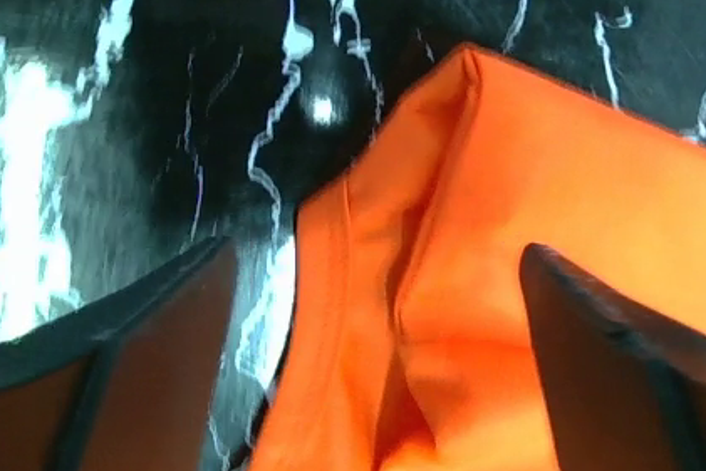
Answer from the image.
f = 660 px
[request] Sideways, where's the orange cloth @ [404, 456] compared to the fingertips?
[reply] 0.7 cm to the right
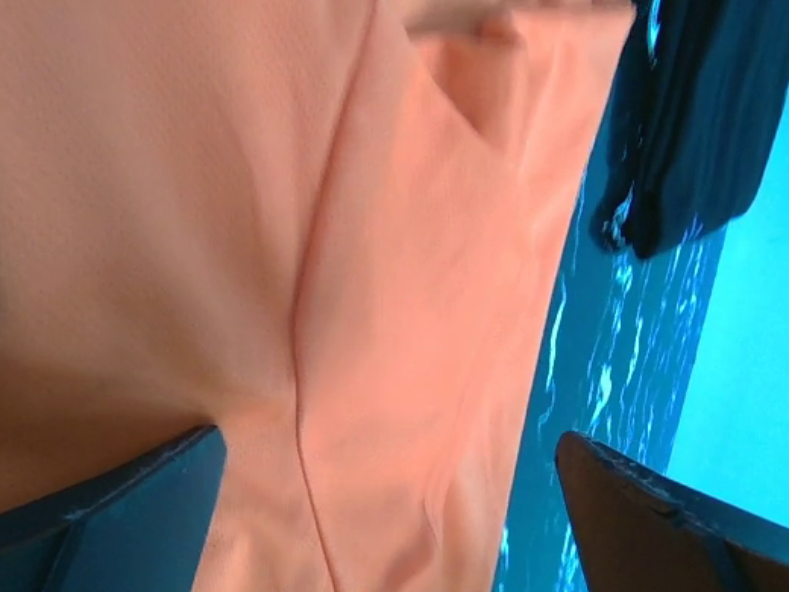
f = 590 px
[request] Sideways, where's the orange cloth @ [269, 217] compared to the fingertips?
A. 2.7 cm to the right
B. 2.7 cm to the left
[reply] B
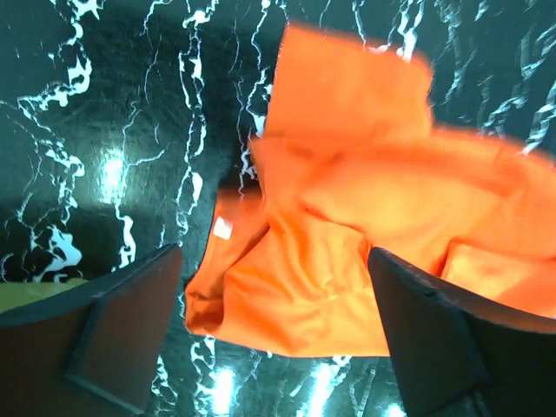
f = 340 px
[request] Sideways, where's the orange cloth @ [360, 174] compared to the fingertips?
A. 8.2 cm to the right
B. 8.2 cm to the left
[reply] A
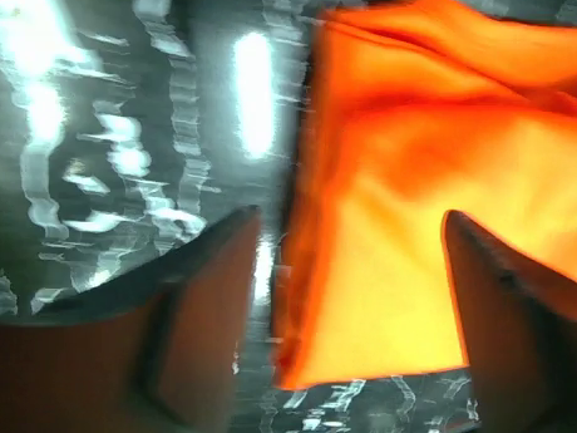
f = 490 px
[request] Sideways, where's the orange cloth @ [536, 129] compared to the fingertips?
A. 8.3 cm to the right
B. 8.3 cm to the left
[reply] A
